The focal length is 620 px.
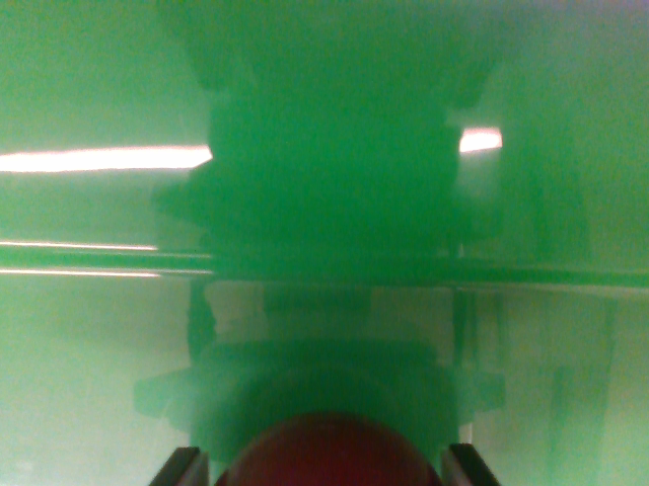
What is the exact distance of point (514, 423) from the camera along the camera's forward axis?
0.516 ft

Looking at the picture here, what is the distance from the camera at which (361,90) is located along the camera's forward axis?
0.16 metres

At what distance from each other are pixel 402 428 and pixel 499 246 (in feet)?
0.17

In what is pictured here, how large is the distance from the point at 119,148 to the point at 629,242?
130 millimetres

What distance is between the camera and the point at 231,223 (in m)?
0.16

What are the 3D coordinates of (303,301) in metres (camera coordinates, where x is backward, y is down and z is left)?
(-0.156, 0.013, 0.006)

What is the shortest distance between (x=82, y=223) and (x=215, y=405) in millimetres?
56

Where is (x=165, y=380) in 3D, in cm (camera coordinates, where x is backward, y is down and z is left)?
(-15.6, 3.3, 4.1)

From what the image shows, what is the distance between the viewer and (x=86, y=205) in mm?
155

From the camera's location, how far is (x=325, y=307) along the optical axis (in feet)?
0.51

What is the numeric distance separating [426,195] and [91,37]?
0.09 metres

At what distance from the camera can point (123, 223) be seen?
15.5 centimetres

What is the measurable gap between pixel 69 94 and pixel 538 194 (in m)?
0.12

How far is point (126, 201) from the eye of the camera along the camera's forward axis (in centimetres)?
15.5

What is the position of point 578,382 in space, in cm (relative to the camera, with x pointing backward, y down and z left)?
(-15.8, 3.3, -6.3)

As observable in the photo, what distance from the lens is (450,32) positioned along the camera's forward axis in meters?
0.16

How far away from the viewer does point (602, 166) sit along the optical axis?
6.23 inches

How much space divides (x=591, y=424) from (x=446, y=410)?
37 mm
